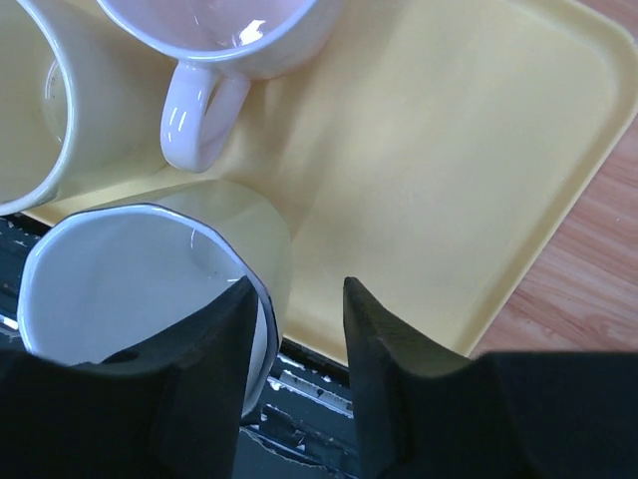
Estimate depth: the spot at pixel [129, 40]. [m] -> Approx. 0.161 m
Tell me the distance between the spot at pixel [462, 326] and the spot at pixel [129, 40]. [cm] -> Approx. 22.9 cm
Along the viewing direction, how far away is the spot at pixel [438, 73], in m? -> Approx. 0.199 m
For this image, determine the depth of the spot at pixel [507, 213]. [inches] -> Approx. 8.5 in
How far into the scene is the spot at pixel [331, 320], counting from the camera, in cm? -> Approx. 24.0 cm
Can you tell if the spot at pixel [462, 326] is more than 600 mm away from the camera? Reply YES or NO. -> NO
